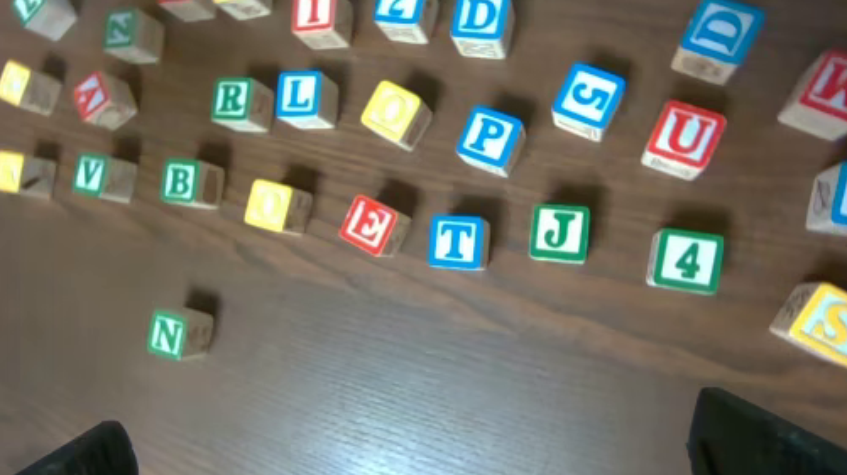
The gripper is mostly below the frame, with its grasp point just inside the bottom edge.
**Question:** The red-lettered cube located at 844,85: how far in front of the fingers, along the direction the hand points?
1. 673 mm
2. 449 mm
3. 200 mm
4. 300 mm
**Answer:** 3

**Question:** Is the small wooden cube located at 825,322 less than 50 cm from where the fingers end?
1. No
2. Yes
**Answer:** 2

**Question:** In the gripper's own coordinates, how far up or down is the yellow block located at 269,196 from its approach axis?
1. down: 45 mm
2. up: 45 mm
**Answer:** 1

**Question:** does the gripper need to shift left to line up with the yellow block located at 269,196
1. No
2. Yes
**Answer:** 2

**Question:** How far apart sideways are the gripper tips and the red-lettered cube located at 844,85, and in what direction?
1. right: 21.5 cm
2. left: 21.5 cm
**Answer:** 1

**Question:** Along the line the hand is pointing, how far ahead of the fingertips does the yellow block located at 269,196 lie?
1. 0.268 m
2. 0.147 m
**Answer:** 1

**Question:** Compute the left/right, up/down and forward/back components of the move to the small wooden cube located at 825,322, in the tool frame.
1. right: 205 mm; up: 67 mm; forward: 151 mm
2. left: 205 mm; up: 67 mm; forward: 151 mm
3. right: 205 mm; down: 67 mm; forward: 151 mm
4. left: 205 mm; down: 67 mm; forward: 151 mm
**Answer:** 3

